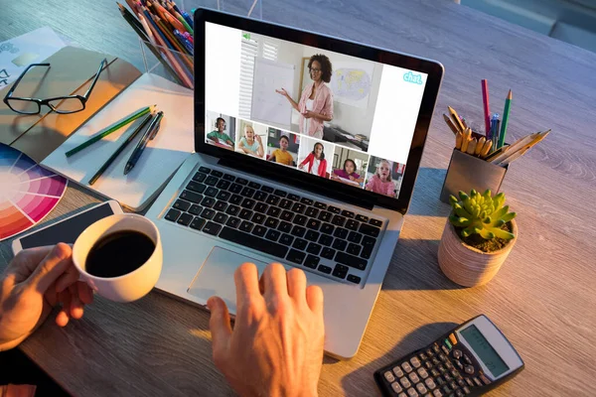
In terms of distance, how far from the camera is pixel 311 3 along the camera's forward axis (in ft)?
4.69

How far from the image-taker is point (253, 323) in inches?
26.7

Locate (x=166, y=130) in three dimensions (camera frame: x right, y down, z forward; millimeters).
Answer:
(-270, -140, 1054)

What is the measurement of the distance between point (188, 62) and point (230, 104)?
264mm

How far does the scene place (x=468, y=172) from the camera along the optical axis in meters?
0.89

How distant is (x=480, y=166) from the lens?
0.87 m

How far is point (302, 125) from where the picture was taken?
0.86 meters

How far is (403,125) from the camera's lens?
81 centimetres

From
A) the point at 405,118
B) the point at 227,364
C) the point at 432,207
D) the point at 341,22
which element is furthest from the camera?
the point at 341,22

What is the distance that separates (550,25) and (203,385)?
6.56 feet

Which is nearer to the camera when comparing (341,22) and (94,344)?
(94,344)

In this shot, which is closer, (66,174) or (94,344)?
(94,344)

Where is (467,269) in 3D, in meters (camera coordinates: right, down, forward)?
(0.26, 0.11, 0.80)

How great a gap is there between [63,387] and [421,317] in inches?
20.9

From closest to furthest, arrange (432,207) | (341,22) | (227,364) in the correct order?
(227,364) < (432,207) < (341,22)

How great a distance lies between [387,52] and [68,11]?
1006 millimetres

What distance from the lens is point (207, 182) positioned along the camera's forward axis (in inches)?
36.7

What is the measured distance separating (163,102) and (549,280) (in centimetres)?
83

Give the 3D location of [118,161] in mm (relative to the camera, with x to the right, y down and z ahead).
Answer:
(-348, -72, 995)

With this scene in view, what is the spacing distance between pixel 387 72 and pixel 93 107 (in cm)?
65

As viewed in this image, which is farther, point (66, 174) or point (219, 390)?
point (66, 174)

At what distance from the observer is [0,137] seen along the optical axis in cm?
100

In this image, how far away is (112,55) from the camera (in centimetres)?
124
